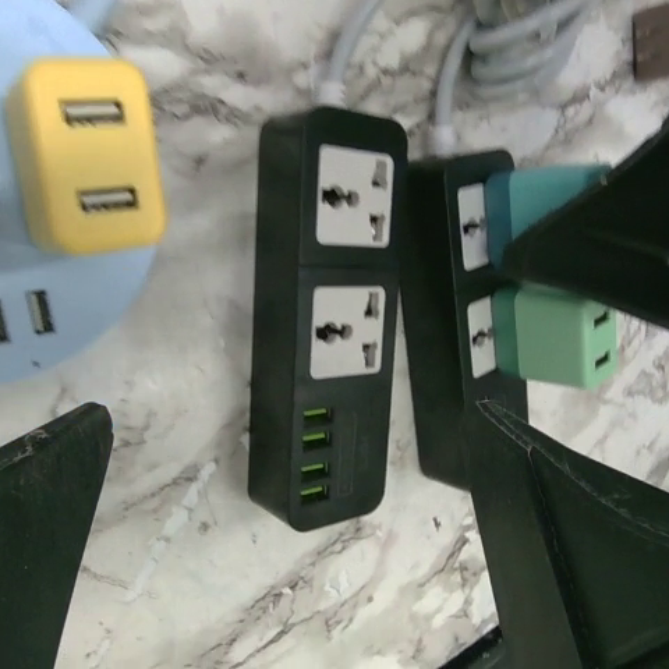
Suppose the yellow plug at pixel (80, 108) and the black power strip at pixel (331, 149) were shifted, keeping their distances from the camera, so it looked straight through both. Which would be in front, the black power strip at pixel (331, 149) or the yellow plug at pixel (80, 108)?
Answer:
The yellow plug
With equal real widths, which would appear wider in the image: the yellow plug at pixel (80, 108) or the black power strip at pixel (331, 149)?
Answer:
The yellow plug
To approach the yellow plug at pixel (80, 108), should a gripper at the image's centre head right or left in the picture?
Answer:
Left
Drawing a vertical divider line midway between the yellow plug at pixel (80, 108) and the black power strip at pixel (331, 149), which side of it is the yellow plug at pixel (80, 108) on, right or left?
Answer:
Left
